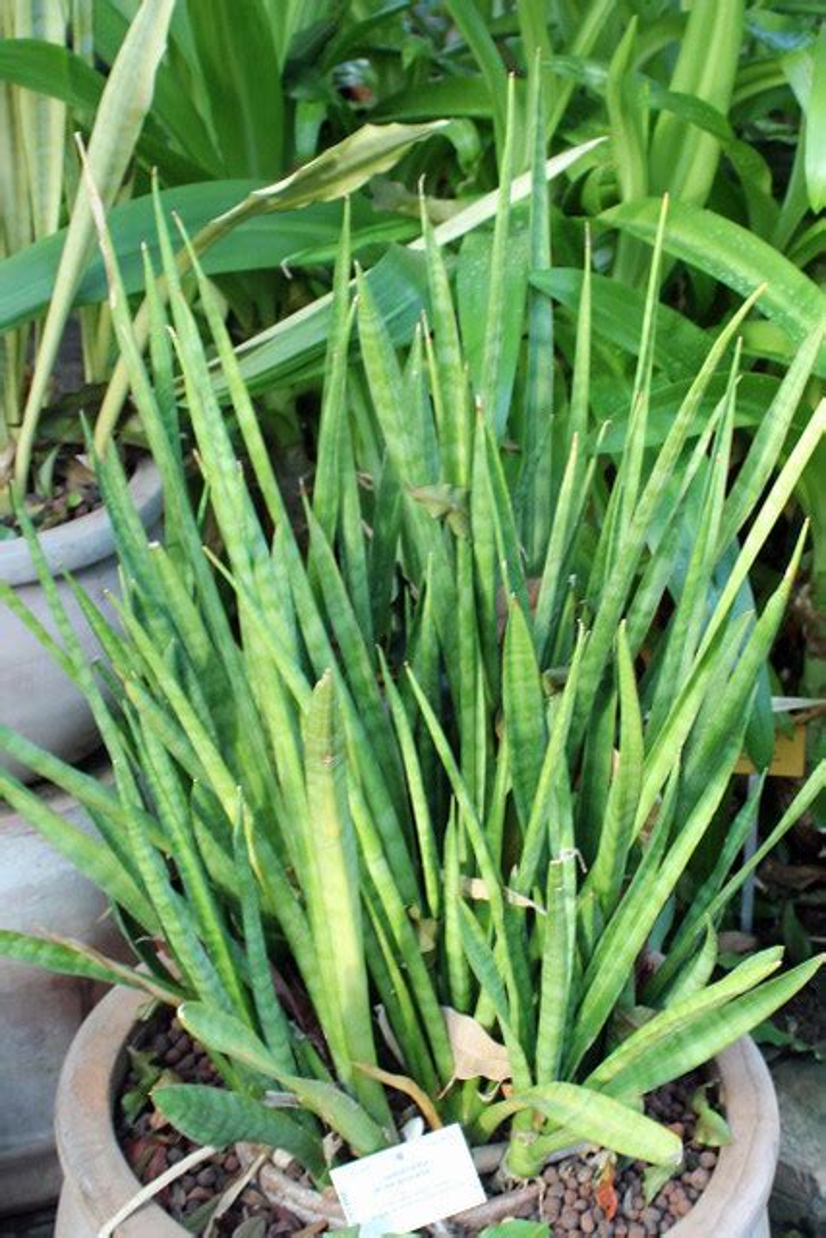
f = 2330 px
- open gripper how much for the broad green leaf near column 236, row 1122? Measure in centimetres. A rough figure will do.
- ~3 cm.
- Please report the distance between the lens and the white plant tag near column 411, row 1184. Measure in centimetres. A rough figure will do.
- ~147 cm.
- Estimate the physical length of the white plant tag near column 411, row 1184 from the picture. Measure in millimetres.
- ~88 mm.
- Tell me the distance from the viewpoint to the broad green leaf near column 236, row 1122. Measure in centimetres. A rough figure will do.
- ~141 cm.
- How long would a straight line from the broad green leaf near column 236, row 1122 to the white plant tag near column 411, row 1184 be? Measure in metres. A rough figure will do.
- ~0.13 m.
